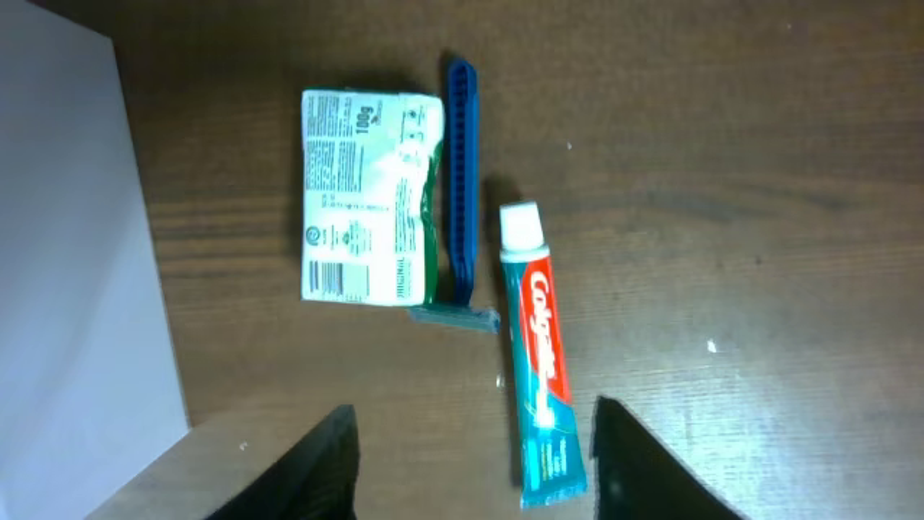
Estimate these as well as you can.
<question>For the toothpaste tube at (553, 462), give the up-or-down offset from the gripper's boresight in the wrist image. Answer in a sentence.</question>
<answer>The tool-frame vertical offset from the gripper line to the toothpaste tube at (553, 462) comes out to 10.5cm down.</answer>
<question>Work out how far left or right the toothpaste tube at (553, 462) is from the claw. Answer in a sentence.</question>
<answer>Taken left-right from the claw, the toothpaste tube at (553, 462) is located 4.4cm right.</answer>
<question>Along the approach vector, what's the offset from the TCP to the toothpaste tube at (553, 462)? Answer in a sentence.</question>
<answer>Along the gripper's pointing direction, the toothpaste tube at (553, 462) lies ahead of the fingertips by 8.6cm.</answer>
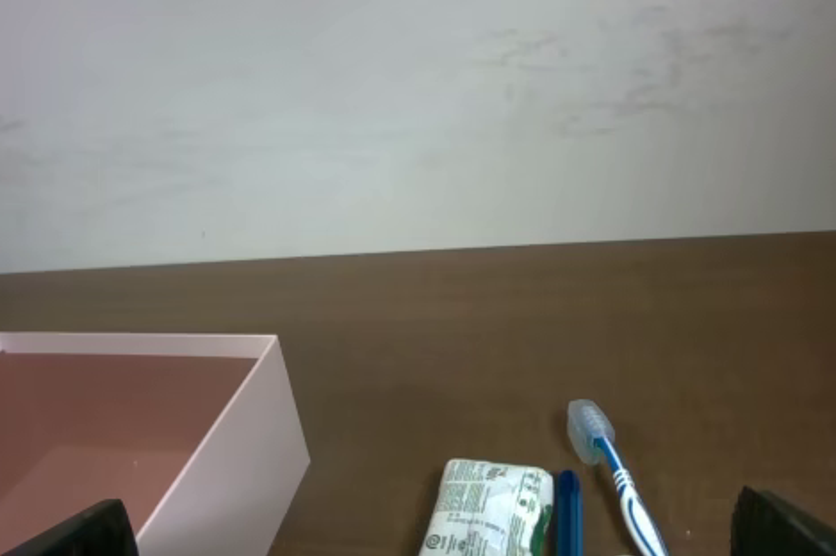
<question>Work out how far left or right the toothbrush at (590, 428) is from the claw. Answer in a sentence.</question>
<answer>Taken left-right from the claw, the toothbrush at (590, 428) is located 10.0cm right.</answer>
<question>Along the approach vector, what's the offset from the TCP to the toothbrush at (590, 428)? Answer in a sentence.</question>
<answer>Along the gripper's pointing direction, the toothbrush at (590, 428) lies ahead of the fingertips by 19.9cm.</answer>
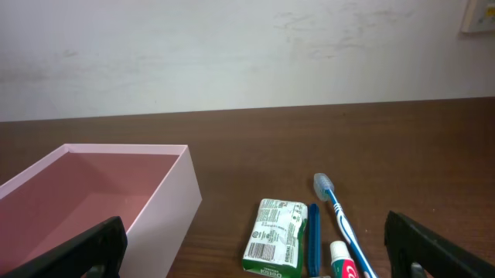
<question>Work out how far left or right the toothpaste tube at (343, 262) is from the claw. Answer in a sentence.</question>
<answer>Taken left-right from the claw, the toothpaste tube at (343, 262) is located 8.9cm right.</answer>
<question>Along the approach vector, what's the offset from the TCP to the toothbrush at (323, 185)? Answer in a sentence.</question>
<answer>Along the gripper's pointing direction, the toothbrush at (323, 185) lies ahead of the fingertips by 19.9cm.</answer>
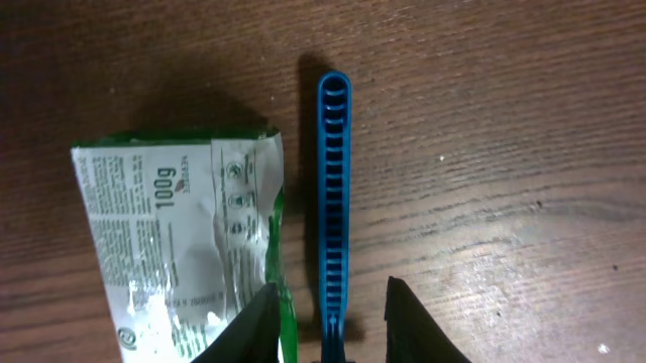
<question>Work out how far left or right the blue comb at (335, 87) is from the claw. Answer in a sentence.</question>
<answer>Taken left-right from the claw, the blue comb at (335, 87) is located 0.5cm right.</answer>
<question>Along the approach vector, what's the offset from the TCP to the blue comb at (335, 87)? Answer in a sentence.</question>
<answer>Along the gripper's pointing direction, the blue comb at (335, 87) lies ahead of the fingertips by 3.6cm.</answer>
